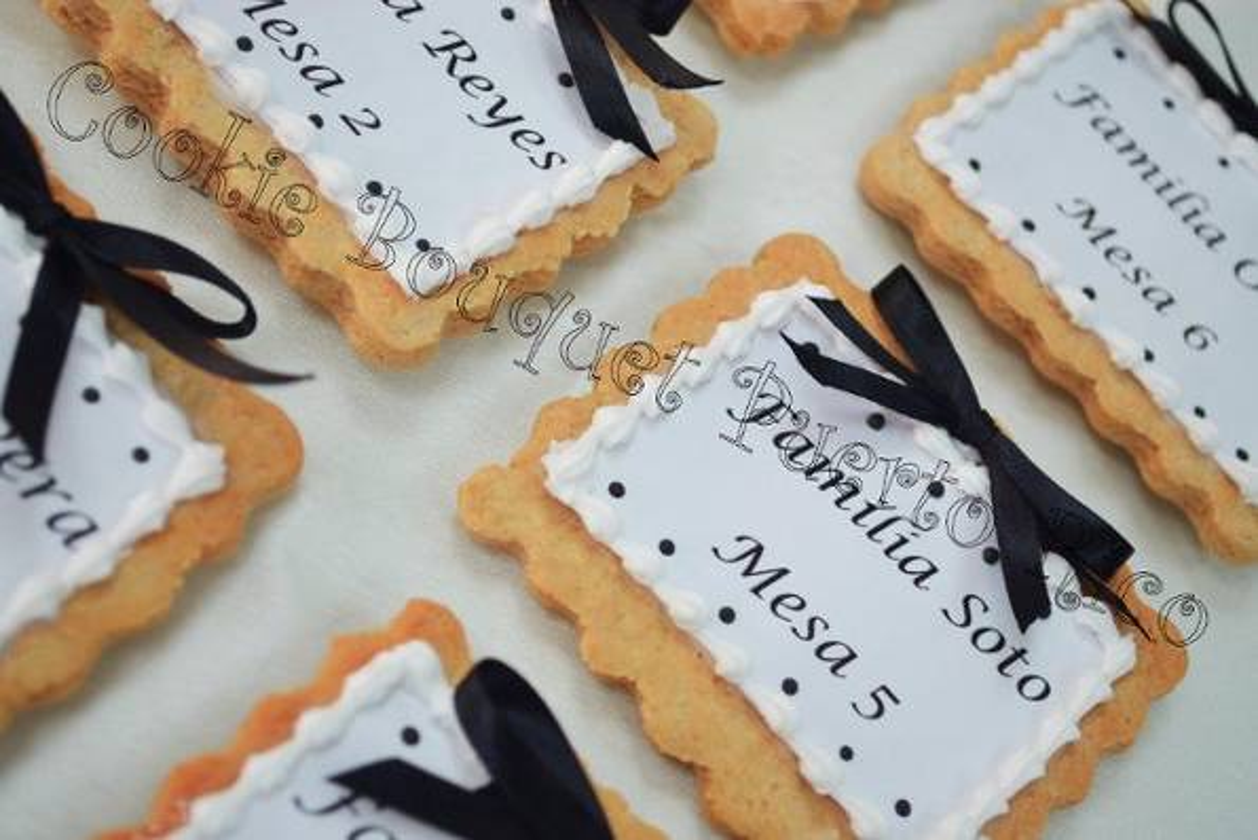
Whats the length of the black ribbon bow near (x=969, y=424)
Tell me briefly. -> About 6 cm, I think.
Distance, the rectangular cookie near (x=333, y=741) to the black ribbon bow near (x=969, y=424)? Tell me briefly. -> Straight line: 9 cm.
Which is more close to camera, the rectangular cookie near (x=333, y=741) or the black ribbon bow near (x=969, y=424)? Tell me briefly. -> The rectangular cookie is nearer the lens.
